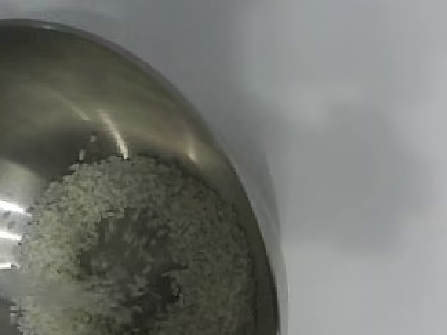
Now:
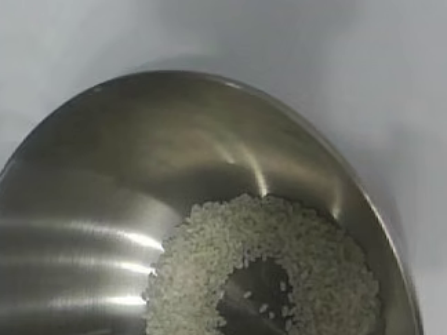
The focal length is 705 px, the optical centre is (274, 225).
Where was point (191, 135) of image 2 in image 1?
[50, 93]
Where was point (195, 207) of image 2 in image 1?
[62, 169]
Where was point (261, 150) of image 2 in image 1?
[127, 109]
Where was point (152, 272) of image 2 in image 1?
[18, 237]
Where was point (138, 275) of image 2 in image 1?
[3, 241]
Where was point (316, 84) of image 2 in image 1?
[185, 41]
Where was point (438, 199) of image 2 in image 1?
[306, 158]
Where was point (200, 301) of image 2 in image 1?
[70, 266]
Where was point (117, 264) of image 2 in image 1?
out of view
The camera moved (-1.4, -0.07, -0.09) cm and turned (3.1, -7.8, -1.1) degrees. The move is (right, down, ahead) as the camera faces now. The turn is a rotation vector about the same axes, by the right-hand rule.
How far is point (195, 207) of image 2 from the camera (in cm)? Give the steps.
In image 1: (62, 169)
Lens distortion: small
With the camera's turn undone = (62, 169) rotated by (-3.1, 7.8, 1.1) degrees = (164, 205)
Shift in x = 164 − 195 = -31 px
Pixels from centre = 164 − 274 = -110 px
Depth = (focal length × move right − pixels from centre × move ahead) / shift = (705 × (-1.4) − (-110) × (-0.09)) / (-31) = (-987 − 9.9) / (-31) = -996.9 / (-31) = 32.2 cm
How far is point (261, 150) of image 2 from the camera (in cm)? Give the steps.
In image 1: (127, 109)
Lens distortion: small
With the camera's turn undone = (127, 109) rotated by (-3.1, 7.8, 1.1) degrees = (228, 148)
Shift in x = 228 − 261 = -33 px
Pixels from centre = 228 − 274 = -46 px
Depth = (focal length × move right − pixels from centre × move ahead) / shift = (705 × (-1.4) − (-46) × (-0.09)) / (-33) = (-987 − 4.14) / (-33) = -991.14 / (-33) = 30.0 cm
